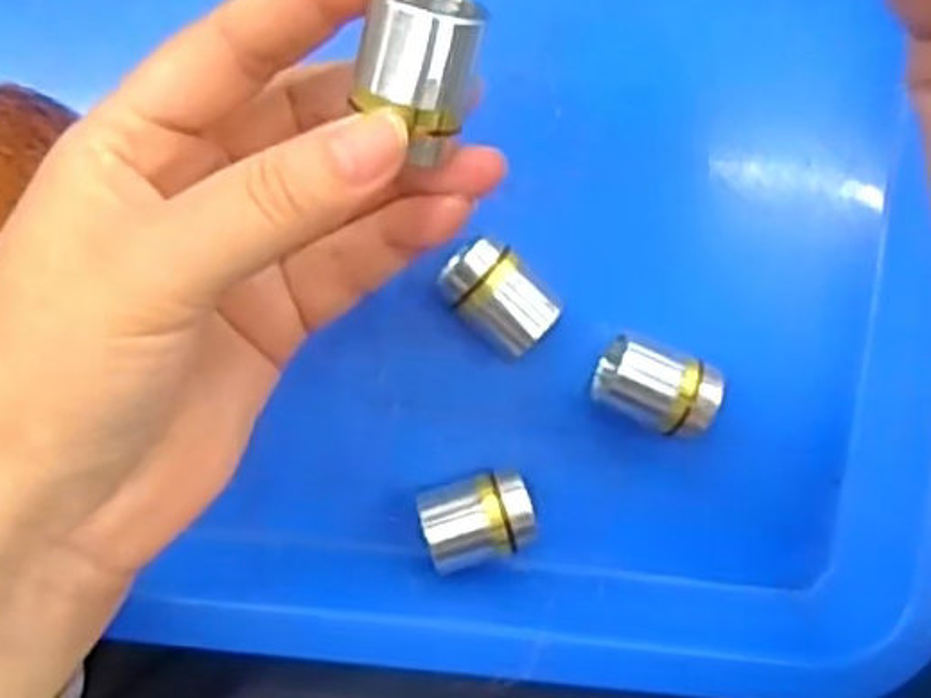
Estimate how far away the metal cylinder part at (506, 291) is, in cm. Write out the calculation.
Endpoints: (453, 253), (541, 342)
Physical size ≈ 3.4 cm
Size in pixels = √((541 − 453)² + (342 − 253)²) = 125 px
Focal length ≈ 1110 px
Depth = focal length × physical size ÷ size in pixels = 1110 × 3.4 ÷ 125 = 30.2 cm
